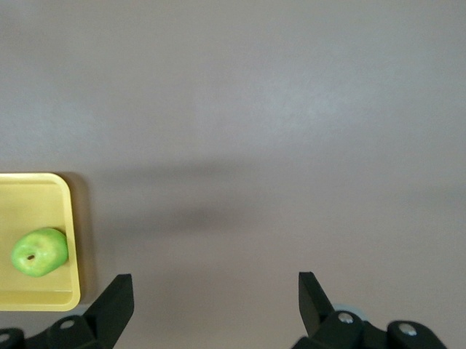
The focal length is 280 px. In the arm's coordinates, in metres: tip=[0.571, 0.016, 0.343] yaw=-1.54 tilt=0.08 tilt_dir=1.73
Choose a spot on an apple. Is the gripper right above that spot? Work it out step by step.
Apple: at (39, 252)
Going straight down, the gripper lands at: (241, 184)
Offset right in the image ≈ -0.336 m
Offset up in the image ≈ -0.104 m
Image right, in the arm's axes = (cos(yaw), sin(yaw)) = (cos(-1.54), sin(-1.54)) = (0.031, -1.000)
Image up, in the arm's axes = (-sin(yaw), cos(yaw)) = (1.000, 0.031)
Move = offset right · image right + offset up · image up = -0.336 · (0.031, -1.000) + (-0.104) · (1.000, 0.031) = (-0.114, 0.333) m
Goal = tip + move = (0.571, 0.016) + (-0.114, 0.333) = (0.457, 0.349) m
Length of the move = √((-0.114)² + 0.333²) = 0.352 m
Lined up (within 0.02 m)? 0.352 ≥ 0.02, so no
